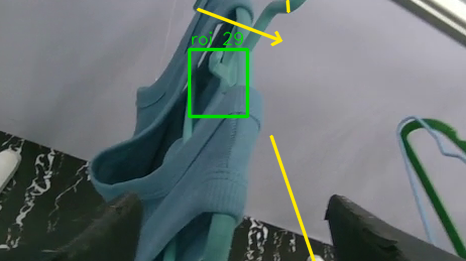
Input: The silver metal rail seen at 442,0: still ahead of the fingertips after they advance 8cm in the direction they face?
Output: yes
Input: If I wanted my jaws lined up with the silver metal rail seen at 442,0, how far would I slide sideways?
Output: 10.4cm to the right
